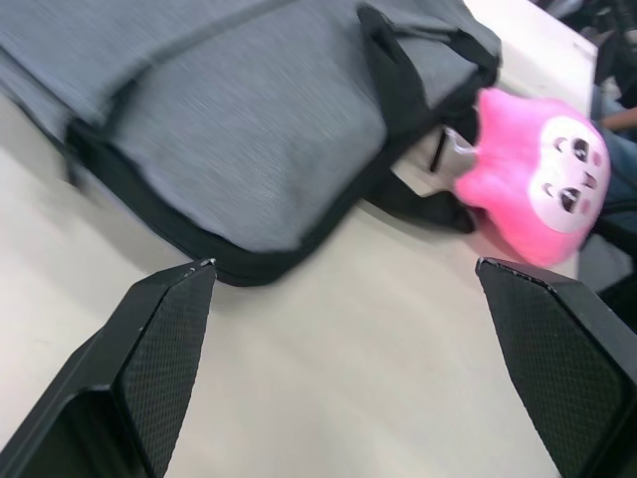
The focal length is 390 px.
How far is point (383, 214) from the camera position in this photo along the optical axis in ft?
0.66

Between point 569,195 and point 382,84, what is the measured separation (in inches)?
4.85

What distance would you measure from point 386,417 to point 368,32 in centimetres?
18.8

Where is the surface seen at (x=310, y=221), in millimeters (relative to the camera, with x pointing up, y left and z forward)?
(7, 3, 171)

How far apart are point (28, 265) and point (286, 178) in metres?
0.10

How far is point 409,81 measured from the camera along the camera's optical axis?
0.21 m

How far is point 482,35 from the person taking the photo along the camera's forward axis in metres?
0.28

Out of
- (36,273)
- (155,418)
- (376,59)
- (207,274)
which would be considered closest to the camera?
(155,418)

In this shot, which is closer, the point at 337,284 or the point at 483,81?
the point at 337,284

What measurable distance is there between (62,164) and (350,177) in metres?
0.12

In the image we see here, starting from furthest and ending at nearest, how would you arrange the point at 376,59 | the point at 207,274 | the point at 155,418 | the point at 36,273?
the point at 376,59, the point at 36,273, the point at 207,274, the point at 155,418

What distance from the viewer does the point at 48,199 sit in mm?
150

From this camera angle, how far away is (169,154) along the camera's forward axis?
14.7 centimetres

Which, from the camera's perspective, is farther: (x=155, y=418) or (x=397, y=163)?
(x=397, y=163)

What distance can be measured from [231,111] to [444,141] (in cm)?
14.5

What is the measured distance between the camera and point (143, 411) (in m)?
0.06

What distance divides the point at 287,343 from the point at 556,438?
9.7 centimetres

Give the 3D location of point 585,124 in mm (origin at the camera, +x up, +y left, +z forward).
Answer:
(68, -163, 235)

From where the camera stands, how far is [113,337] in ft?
0.20

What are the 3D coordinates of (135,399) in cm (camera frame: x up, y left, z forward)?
(-2.5, 2.8, 6.1)

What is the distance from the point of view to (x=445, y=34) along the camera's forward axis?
26.5cm

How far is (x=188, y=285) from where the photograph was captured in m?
0.08

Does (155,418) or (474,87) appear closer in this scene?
(155,418)
